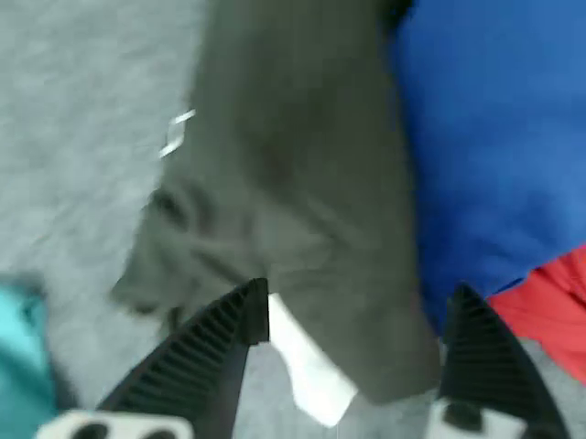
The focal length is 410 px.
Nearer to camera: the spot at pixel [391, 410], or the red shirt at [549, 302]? It's the red shirt at [549, 302].
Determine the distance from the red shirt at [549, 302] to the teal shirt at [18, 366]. 276 mm
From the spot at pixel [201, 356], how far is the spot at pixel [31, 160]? They're about 173 mm apart.
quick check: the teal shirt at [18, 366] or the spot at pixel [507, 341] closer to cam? The spot at pixel [507, 341] is closer.
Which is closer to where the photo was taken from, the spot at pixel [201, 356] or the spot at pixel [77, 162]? That would be the spot at pixel [201, 356].
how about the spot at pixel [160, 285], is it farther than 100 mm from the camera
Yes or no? yes
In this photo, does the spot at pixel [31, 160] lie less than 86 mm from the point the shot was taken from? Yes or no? no
